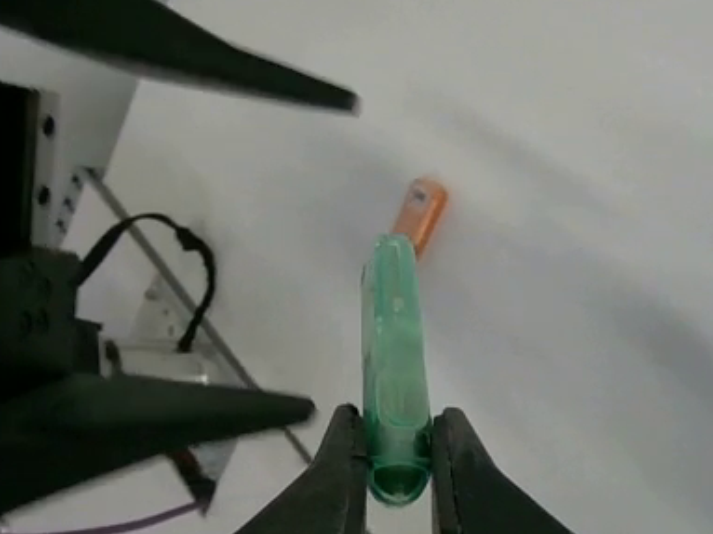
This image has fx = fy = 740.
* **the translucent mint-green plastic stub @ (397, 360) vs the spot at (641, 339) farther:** The spot at (641, 339)
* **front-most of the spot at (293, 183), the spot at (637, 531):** The spot at (637, 531)
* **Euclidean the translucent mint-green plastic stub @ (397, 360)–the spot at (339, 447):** 3.3 centimeters
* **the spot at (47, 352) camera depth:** 21.5 centimeters
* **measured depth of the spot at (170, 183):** 74.0 centimeters
